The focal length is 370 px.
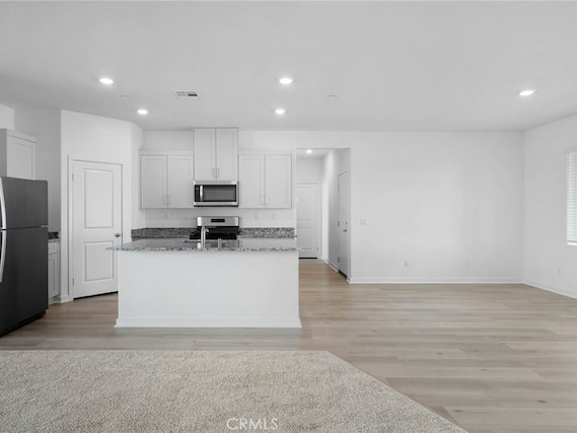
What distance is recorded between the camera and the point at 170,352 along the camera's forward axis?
3236 mm

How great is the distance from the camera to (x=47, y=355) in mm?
3175

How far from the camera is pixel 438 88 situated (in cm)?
413

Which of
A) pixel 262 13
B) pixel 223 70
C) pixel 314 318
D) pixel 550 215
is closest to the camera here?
pixel 262 13

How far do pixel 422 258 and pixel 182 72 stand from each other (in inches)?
190

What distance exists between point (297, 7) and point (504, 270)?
583cm

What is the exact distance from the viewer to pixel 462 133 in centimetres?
635

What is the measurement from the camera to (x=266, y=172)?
619 centimetres

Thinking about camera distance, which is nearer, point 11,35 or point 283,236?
point 11,35

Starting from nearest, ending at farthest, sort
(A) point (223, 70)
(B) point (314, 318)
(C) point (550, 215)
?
(A) point (223, 70), (B) point (314, 318), (C) point (550, 215)

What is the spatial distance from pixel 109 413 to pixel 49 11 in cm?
269

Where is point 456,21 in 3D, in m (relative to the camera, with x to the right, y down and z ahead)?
(1.22, -1.41, 2.66)

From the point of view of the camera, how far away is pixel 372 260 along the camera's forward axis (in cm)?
638

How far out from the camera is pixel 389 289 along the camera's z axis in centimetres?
586

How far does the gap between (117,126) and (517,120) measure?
239 inches

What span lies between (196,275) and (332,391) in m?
2.02

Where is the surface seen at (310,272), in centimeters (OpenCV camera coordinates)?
(46, 115, 759)

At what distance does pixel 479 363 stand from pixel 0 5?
4.37 metres

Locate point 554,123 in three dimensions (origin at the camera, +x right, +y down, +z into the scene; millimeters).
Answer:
(4078, -1432, 5635)

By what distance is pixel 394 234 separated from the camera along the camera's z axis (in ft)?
20.9

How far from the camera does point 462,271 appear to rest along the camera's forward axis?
20.9ft

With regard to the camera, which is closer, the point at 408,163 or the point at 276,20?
the point at 276,20
